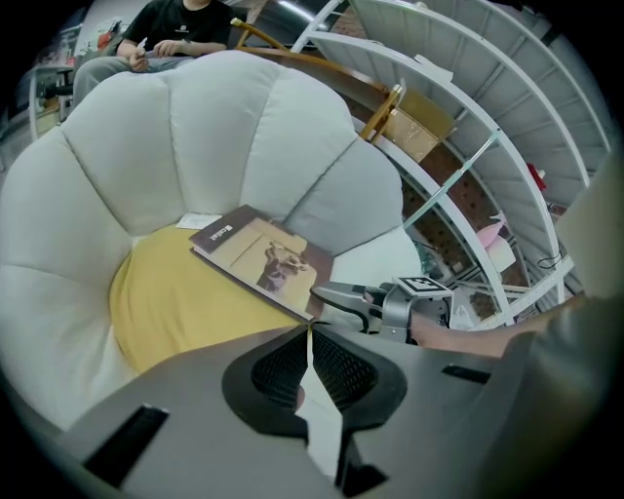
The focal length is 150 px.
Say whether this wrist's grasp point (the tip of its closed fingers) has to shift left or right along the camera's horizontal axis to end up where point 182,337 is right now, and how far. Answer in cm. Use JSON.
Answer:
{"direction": "left", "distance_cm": 16.8}

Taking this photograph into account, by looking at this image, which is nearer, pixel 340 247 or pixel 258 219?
pixel 258 219

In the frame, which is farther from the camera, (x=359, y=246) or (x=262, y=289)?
(x=359, y=246)

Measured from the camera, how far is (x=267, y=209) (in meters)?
0.312

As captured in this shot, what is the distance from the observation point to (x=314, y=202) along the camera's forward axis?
30.3 cm

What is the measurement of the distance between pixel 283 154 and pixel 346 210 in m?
0.170

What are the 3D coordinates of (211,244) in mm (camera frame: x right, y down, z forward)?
(-150, -15, 199)

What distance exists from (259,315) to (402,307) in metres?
0.186

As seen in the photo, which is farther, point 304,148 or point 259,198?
point 259,198

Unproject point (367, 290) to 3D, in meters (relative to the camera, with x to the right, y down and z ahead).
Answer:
(0.073, 0.048, 0.180)

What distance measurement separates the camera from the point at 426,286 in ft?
0.501

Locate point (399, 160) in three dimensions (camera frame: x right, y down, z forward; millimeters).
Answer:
(383, -403, 515)

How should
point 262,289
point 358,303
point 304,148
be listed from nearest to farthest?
point 358,303, point 262,289, point 304,148

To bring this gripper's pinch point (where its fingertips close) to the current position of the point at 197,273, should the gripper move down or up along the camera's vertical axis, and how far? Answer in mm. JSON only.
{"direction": "up", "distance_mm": 24}

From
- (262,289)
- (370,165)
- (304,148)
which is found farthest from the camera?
(370,165)

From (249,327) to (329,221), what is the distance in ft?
0.814

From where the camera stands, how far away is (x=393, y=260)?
0.984ft

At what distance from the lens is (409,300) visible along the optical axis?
0.133m

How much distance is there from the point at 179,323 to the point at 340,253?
0.318 metres

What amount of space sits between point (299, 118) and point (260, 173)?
133 millimetres

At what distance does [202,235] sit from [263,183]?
0.515ft

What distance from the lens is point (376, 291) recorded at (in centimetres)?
17.5

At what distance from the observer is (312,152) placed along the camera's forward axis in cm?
25.5

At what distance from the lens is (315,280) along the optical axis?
24.9cm

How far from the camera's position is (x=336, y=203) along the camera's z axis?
0.981 ft

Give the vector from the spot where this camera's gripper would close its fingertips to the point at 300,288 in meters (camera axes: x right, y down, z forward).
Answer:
(-0.023, 0.001, 0.114)

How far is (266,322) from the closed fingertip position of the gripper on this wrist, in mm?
127
